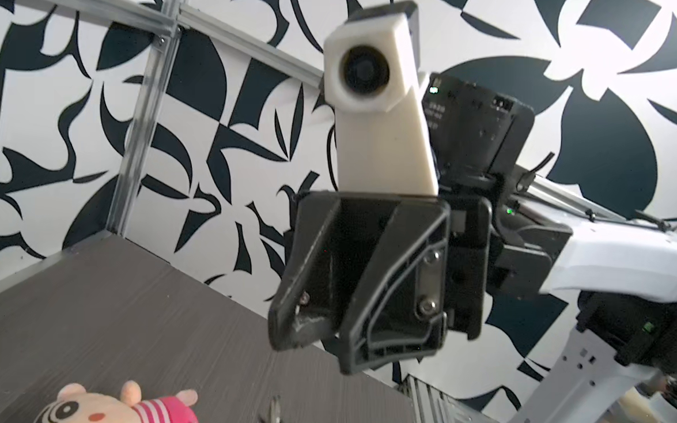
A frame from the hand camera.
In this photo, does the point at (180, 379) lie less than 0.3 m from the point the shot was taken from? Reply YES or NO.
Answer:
NO.
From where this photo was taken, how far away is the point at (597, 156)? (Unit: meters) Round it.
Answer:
Approx. 0.75 m.
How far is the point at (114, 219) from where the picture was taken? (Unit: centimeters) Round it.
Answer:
Approx. 80 cm.
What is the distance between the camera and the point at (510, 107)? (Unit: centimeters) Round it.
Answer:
Approx. 25 cm.
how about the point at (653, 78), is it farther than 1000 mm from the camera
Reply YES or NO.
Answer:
NO.
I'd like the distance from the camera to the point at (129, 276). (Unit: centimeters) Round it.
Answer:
Approx. 68 cm.
